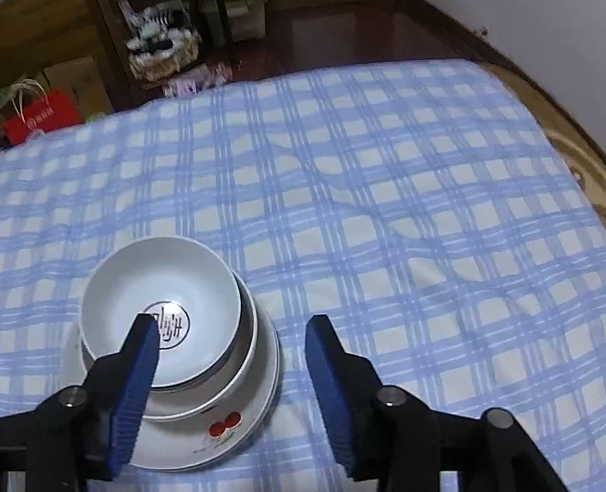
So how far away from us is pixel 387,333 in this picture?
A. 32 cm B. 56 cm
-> A. 32 cm
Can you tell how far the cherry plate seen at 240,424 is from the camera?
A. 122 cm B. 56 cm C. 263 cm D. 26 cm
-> D. 26 cm
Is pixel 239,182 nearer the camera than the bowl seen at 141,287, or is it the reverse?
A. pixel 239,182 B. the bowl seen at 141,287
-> B. the bowl seen at 141,287
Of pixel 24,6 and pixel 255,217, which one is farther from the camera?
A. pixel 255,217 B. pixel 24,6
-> B. pixel 24,6
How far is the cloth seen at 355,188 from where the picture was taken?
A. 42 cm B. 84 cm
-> A. 42 cm
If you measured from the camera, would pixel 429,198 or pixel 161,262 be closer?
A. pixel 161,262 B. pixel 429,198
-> A. pixel 161,262
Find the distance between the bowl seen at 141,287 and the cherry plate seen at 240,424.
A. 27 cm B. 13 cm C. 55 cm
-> B. 13 cm
